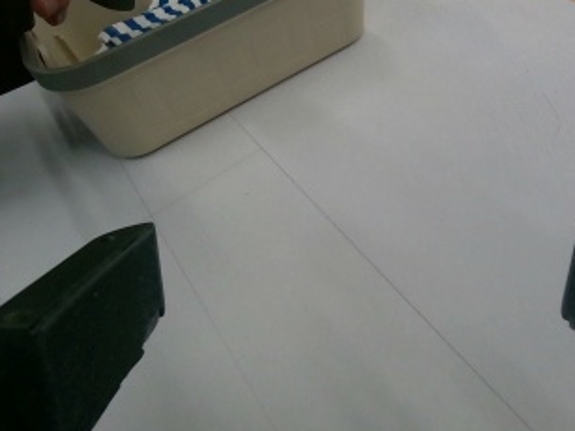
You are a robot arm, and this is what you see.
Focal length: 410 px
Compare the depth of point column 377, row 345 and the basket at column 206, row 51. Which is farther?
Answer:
the basket at column 206, row 51
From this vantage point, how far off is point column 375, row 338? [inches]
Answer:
~8.2 inches
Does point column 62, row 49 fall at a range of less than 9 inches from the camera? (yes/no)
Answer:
no
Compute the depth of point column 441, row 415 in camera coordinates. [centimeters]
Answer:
~18.1 centimeters
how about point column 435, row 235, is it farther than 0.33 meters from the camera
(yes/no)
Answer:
no
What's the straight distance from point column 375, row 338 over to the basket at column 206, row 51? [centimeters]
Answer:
~21.9 centimeters
